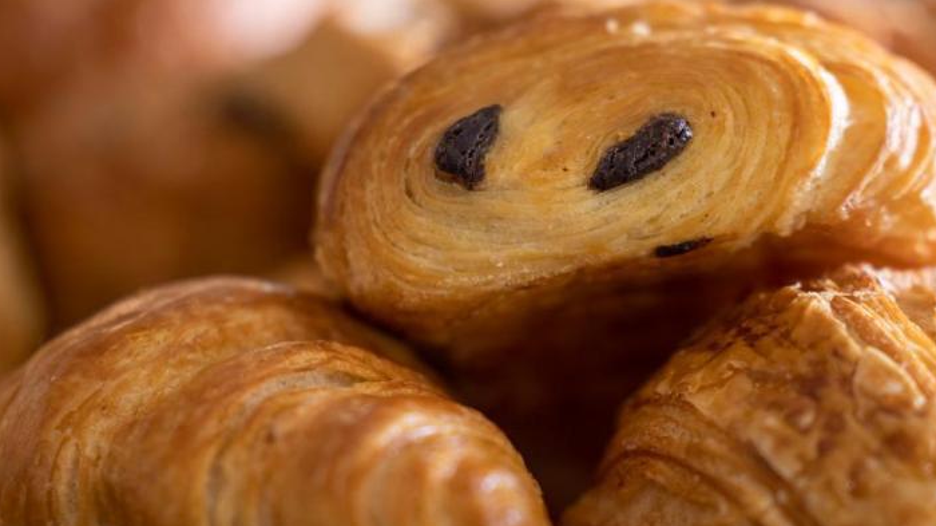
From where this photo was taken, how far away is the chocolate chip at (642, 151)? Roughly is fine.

28 centimeters.

